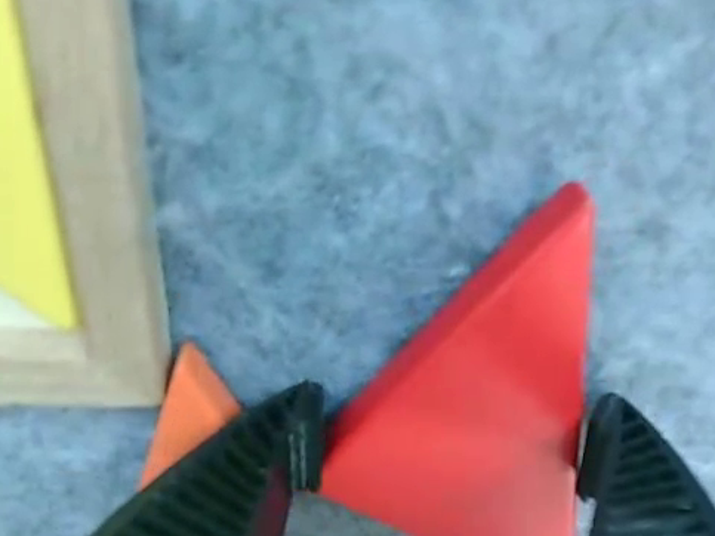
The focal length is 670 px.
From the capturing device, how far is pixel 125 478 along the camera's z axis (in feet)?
0.40

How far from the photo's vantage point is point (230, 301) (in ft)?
0.34

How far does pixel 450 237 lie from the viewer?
0.323ft

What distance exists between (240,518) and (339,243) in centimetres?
4.0

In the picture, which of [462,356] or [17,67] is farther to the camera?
[462,356]

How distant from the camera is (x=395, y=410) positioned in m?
0.10

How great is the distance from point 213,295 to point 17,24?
0.147 feet

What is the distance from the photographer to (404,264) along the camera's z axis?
0.10 meters

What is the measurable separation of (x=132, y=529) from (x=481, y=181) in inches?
2.57

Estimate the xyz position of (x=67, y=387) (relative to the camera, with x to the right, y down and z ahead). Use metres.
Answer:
(-0.043, 0.018, 0.101)

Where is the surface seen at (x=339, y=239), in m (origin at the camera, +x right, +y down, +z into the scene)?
(-0.003, -0.004, 0.098)

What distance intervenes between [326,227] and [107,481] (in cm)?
6.7

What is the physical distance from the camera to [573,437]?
4.25 inches

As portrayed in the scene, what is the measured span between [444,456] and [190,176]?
0.06 meters

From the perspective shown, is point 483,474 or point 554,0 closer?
point 554,0

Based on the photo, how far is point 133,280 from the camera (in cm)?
9.1

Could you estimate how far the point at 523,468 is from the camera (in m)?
0.11

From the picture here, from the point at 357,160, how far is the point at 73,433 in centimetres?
7.1

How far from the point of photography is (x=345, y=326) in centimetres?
10.6

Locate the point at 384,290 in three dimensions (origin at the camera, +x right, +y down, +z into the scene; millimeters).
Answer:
(4, 4, 103)
